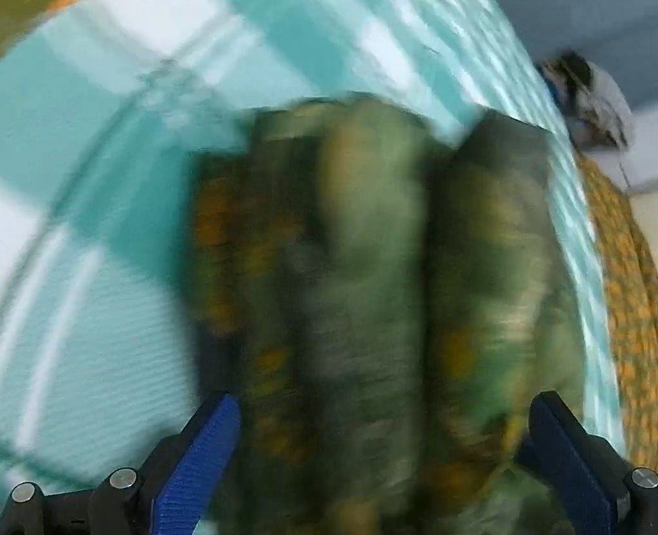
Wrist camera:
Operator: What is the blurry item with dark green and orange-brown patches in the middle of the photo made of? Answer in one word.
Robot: Fabric
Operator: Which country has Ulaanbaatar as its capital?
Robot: Mongolia
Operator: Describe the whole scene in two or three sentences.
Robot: A gripper with two blue-padded fingers reaches towards a bundle of dark green patterned cloth, which is blurred. The bundle lies on a checked cover that looks like bedding. At the right there is an orange-brown patterned fabric, with a small grey and dark heap near the top corner.
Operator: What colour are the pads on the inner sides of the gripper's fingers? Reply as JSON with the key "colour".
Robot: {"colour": "blue"}
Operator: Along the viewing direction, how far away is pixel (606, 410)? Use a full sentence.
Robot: The depth of pixel (606, 410) is 69.1 centimeters.
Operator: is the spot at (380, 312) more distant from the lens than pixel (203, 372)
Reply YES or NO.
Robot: NO
